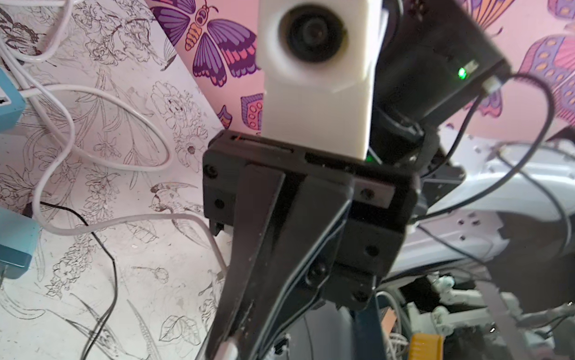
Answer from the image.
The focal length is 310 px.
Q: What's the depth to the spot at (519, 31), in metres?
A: 0.586 metres
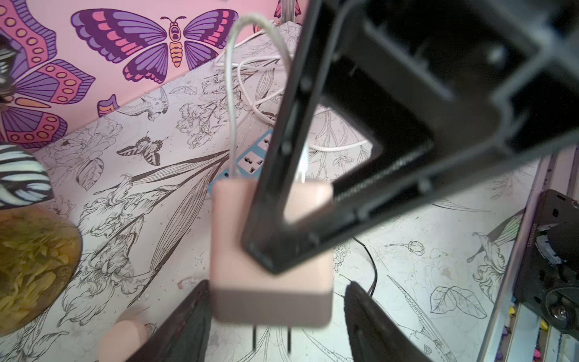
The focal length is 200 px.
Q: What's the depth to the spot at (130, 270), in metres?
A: 0.280 metres
